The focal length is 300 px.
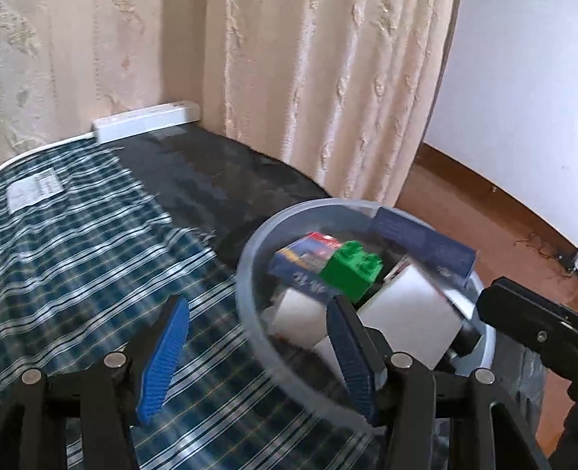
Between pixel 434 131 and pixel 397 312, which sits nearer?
pixel 397 312

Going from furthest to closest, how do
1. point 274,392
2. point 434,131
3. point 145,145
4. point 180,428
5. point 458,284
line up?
point 434,131 → point 145,145 → point 458,284 → point 274,392 → point 180,428

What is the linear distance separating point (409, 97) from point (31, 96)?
1.212 meters

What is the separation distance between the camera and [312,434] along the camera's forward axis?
6.38 inches

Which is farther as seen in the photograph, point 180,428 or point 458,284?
point 458,284

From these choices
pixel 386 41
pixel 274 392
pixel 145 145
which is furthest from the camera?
pixel 386 41

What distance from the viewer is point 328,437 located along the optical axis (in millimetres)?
162

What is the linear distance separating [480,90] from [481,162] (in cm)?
57.0

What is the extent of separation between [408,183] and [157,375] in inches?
87.07

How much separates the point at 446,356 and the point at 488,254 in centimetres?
183.5

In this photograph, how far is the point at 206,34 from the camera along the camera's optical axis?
376 mm

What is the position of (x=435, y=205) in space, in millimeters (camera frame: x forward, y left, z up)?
(1906, -1023, 196)

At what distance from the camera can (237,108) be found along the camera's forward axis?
537 mm

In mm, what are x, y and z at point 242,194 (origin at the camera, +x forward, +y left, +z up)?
(337, 52, 46)

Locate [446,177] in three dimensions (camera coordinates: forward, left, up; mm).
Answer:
(2268, -1345, 469)

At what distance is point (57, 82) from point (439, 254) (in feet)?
1.645

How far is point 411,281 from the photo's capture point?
0.187 metres

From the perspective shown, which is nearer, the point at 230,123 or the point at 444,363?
the point at 444,363

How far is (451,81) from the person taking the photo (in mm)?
1877

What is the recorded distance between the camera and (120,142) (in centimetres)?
38.8

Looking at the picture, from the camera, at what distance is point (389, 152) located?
1.223 metres

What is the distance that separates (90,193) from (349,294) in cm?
30.3

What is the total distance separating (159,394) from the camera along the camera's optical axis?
0.239 feet
